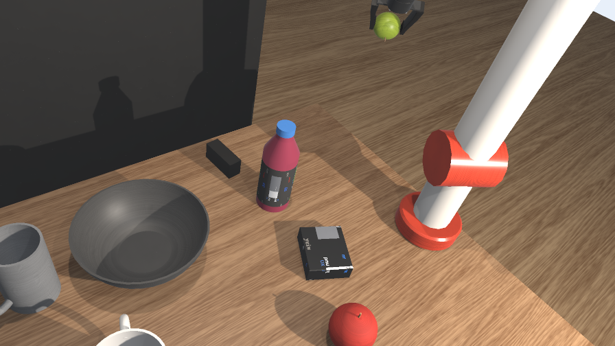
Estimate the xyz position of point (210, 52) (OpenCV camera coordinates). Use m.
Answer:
(-0.238, -0.295, 1.082)

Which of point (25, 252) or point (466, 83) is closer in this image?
point (25, 252)

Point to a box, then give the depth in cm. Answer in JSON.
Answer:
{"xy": [324, 252], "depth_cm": 71.0}

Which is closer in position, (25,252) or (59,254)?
(25,252)

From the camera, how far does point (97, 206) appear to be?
66.9 centimetres

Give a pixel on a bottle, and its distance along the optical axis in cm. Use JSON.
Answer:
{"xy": [278, 168], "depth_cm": 71.2}

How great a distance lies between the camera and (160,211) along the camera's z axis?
2.359 feet

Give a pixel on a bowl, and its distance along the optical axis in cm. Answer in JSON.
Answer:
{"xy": [139, 233], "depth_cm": 70.2}

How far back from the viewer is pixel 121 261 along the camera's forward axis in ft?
2.165

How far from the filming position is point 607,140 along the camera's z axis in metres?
2.446

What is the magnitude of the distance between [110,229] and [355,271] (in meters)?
0.393

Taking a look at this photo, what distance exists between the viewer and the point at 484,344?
0.678 m

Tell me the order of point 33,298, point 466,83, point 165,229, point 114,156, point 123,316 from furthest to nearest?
point 466,83 → point 114,156 → point 165,229 → point 33,298 → point 123,316

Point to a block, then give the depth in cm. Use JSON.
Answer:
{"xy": [223, 158], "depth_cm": 81.0}

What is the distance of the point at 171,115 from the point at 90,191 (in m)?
0.427

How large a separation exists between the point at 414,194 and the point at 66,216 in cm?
60.2

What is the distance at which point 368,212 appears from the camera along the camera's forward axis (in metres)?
0.830

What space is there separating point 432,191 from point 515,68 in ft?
0.822

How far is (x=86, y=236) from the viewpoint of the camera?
64.4cm

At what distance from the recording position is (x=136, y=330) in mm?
507

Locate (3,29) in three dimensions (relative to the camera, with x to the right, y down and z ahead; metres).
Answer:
(-0.527, -0.250, 0.768)
